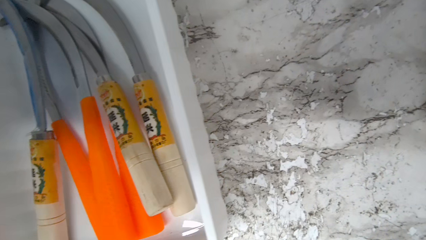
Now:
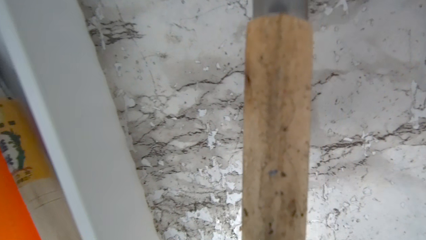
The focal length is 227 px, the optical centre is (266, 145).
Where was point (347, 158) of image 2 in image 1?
[382, 129]
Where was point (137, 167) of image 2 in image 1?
[209, 139]
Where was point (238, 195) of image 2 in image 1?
[291, 161]
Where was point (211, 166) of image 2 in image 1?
[268, 139]
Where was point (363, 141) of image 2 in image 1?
[395, 115]
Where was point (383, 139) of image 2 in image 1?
[412, 113]
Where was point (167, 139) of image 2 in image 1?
[233, 116]
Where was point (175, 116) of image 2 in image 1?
[240, 97]
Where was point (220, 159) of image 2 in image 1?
[276, 133]
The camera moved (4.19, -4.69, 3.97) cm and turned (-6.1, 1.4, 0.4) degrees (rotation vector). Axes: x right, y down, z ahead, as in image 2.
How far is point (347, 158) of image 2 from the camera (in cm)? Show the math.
Same point in image 1: (382, 129)
Lens distortion: small
With the camera's turn undone = (382, 129) rotated by (6.1, -1.4, -0.4) degrees = (376, 104)
Parallax in y = 104 - 158 = -54 px
Pixels from centre = 104 - 145 = -41 px
Depth = (focal length × move down - pixels from centre × move ahead) / parallax = (227 × (-4.69) - (-41) × 3.97) / (-54) = (-1064.63 - (-162.77)) / (-54) = -901.86 / (-54) = 16.7 cm
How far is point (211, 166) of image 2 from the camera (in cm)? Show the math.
Same point in image 1: (268, 139)
Lens distortion: small
With the camera's turn undone = (268, 139) rotated by (6.1, -1.4, -0.4) degrees = (262, 115)
Parallax in x = 262 - 211 = 51 px
Pixels from centre = 262 - 266 = -4 px
Depth = (focal length × move right - pixels from centre × move ahead) / parallax = (227 × 4.19 - (-4) × 3.97) / 51 = (951.13 - (-15.88)) / 51 = 967.01 / 51 = 19.0 cm
